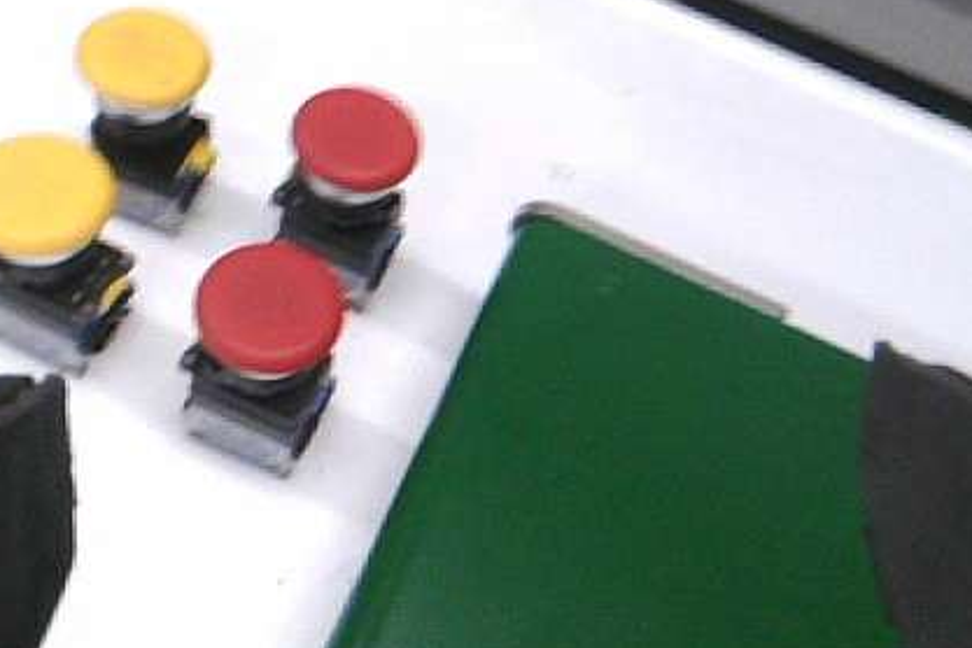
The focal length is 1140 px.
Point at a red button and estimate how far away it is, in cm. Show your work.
Location: (269, 301)
Opposite edges: (196, 308), (343, 308)
Apparent size = 343 - 196 = 147 px
Actual size: about 3.6 cm
Distance from the camera = focal length * actual size / apparent size = 1140 * 3.6 / 147 = 27.9 cm
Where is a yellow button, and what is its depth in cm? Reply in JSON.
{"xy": [36, 194], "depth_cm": 29.2}
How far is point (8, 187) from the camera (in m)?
0.29
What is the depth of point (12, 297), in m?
0.32
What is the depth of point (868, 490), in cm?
10.0
